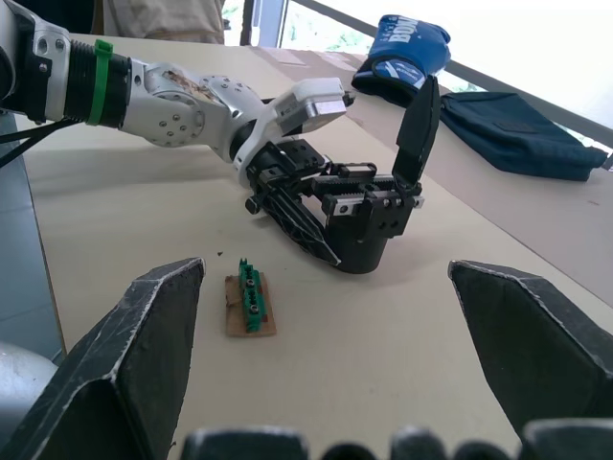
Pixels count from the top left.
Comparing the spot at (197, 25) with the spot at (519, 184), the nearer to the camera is the spot at (519, 184).
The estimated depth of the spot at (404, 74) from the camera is 68 cm.
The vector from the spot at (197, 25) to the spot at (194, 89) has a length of 68 cm.
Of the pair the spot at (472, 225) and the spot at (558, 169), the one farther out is the spot at (558, 169).
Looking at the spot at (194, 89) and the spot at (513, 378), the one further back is the spot at (194, 89).
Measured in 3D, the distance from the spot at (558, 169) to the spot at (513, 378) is 59 cm.
